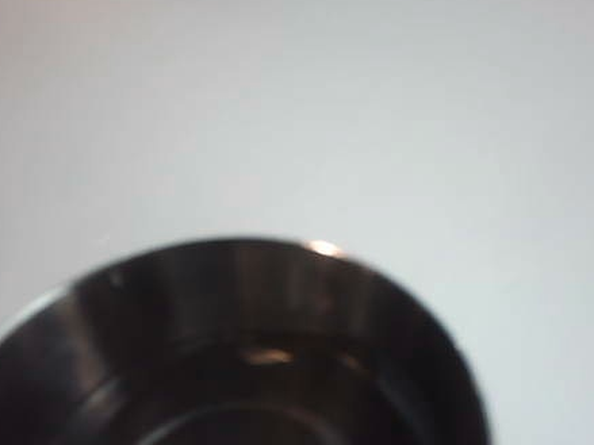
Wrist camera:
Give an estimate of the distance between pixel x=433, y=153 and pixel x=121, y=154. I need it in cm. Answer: The distance is about 16.9 cm.
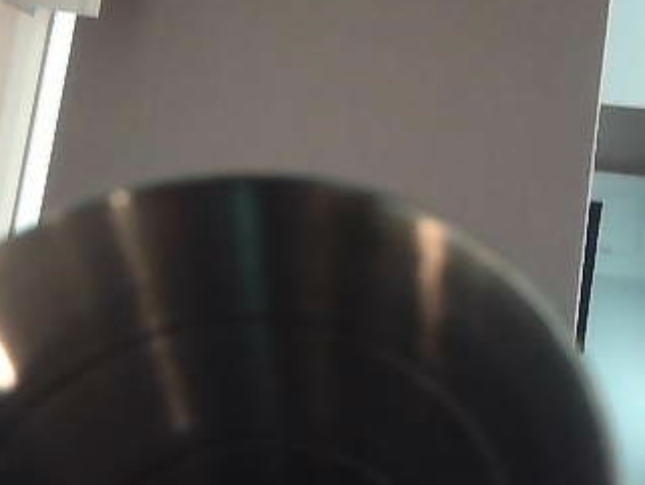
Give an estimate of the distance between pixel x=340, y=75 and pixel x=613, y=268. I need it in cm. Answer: The distance is about 219.6 cm.
